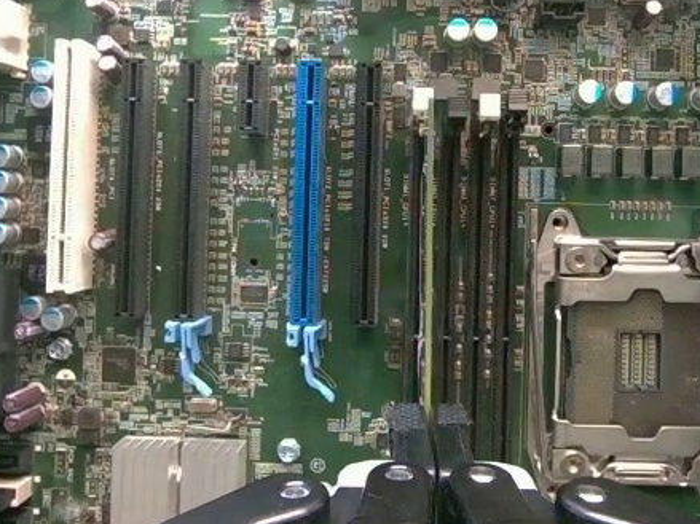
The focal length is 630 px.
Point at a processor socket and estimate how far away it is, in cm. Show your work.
Pixel: (644, 351)
Opposite edges: (643, 482), (645, 239)
Size in pixels = √((645 - 643)² + (482 - 239)²) = 243 px
True size ≈ 8.4 cm
Distance from the camera = focal length × true size / size in pixels = 630 × 8.4 / 243 = 21.8 cm
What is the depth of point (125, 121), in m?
0.216
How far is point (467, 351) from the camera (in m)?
0.218
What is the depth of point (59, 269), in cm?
21.1
